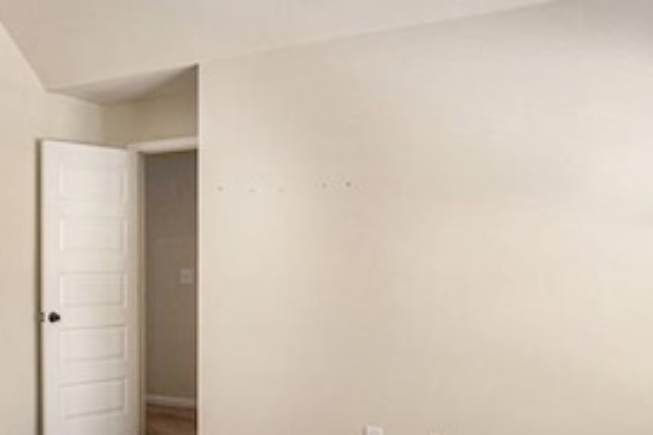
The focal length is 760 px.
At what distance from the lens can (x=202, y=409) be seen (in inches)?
164

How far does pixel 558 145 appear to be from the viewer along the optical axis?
3.62 m

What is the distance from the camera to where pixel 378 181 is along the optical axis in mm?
3867

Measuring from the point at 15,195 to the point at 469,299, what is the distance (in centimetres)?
265

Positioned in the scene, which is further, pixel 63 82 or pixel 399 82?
pixel 63 82

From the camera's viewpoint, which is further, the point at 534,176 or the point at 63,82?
the point at 63,82

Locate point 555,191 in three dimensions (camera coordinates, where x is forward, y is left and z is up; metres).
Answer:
(3.61, -0.97, 0.11)

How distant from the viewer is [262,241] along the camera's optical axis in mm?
4091

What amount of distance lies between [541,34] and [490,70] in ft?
0.82

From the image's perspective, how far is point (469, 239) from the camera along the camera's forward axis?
12.2ft

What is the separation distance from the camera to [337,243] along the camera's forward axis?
3935mm

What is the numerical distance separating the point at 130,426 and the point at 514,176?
2.96m

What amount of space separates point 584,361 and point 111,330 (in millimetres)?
2817

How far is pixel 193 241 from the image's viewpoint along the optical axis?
6.34 m

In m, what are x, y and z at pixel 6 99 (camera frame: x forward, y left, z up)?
(4.31, 1.92, 0.71)

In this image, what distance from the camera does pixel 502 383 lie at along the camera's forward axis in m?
3.67

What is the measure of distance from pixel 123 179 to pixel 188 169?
55.3 inches

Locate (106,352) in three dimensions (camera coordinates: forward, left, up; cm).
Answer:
(481, 145, -89)

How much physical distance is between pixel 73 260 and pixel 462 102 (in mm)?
2507

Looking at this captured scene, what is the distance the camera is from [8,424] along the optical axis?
13.9 feet

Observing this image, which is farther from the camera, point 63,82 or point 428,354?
point 63,82
